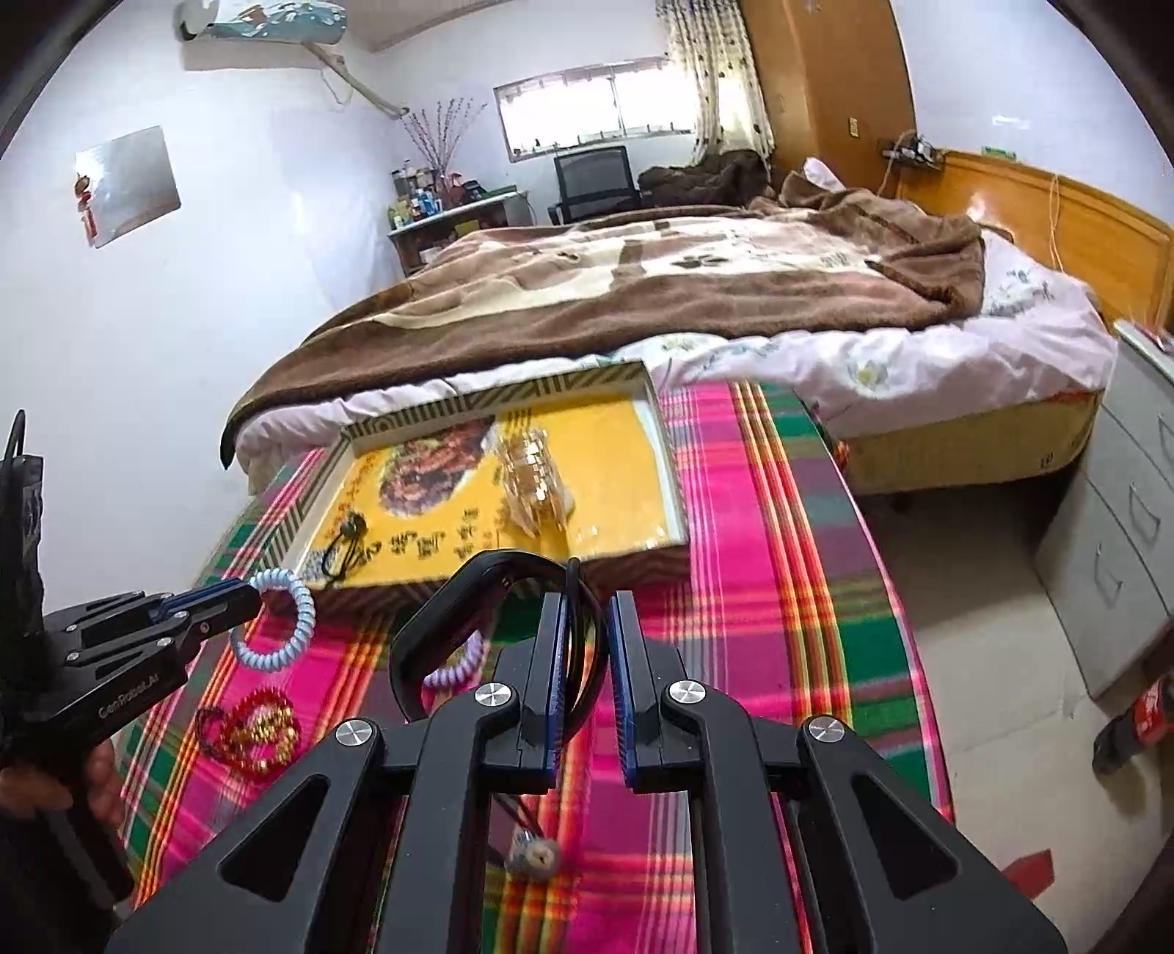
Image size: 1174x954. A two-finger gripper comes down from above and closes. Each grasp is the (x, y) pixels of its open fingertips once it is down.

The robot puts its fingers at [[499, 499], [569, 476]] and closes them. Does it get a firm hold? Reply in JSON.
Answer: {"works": true}

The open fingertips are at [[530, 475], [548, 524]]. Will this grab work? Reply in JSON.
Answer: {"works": false, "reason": "too_narrow"}

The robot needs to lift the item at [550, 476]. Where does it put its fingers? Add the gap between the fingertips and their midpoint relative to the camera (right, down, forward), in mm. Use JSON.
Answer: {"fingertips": [[500, 511], [577, 485]], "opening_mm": 56, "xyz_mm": [-30, 4, 304]}

